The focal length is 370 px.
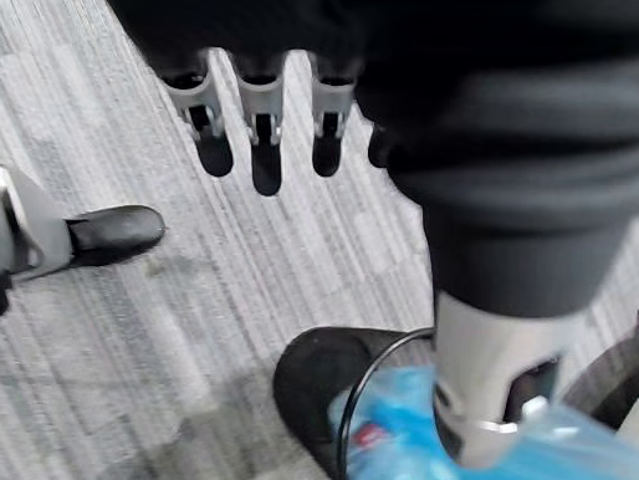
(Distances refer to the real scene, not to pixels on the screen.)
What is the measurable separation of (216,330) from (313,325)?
0.15m

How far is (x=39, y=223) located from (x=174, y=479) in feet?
1.24

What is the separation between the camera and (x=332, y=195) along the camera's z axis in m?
0.61

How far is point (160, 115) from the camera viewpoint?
522 mm

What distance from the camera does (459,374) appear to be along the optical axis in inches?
2.76

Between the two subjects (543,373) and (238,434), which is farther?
(238,434)

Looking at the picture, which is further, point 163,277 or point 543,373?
point 163,277

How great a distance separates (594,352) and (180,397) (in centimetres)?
88.1

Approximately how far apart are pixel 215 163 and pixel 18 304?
1.399 feet

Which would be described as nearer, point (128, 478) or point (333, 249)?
point (128, 478)

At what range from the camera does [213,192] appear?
0.54 metres

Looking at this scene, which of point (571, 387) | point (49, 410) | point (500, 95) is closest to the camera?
point (500, 95)

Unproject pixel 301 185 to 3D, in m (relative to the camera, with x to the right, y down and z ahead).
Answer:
(-0.029, -0.086, 0.593)

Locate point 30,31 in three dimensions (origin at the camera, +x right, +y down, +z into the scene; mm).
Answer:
(-371, -267, 475)

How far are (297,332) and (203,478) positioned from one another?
0.751ft

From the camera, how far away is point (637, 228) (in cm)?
101.1

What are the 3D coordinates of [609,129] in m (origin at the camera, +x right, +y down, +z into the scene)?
(0.034, -0.013, 0.046)

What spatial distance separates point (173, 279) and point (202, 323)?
0.07m

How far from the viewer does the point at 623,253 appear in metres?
0.97

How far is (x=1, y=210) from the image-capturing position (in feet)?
0.68

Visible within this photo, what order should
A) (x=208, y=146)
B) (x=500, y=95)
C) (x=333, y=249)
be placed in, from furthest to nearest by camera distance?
(x=333, y=249)
(x=208, y=146)
(x=500, y=95)

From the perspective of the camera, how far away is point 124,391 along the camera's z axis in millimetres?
462

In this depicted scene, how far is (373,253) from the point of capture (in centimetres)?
63.1
